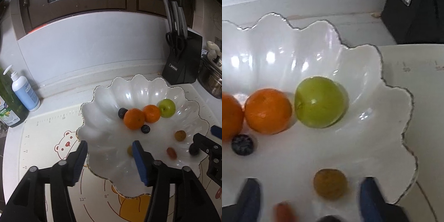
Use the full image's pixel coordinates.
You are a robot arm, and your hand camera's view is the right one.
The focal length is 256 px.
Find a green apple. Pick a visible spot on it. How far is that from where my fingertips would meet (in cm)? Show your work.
Where the fingertips would meet: pixel (311, 186), depth ≈ 12.9 cm
Green apple: pixel (320, 102), depth ≈ 22.4 cm
Forward = object depth − fingertip depth = 22.4 − 12.9 = 9.5 cm
Right of the fingertips ≈ 0.9 cm
Down from the fingertips ≈ -4.9 cm
Total distance = √(forward² + right² + down²) = √(9.5² + 0.9² + (-4.9)²) = 10.7 cm
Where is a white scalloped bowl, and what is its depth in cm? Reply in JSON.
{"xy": [264, 47], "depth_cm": 27.7}
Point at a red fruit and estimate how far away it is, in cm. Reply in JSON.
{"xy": [285, 217], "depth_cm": 18.9}
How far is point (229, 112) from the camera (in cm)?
22.5
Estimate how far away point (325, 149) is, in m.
0.24
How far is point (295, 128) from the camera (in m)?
0.25
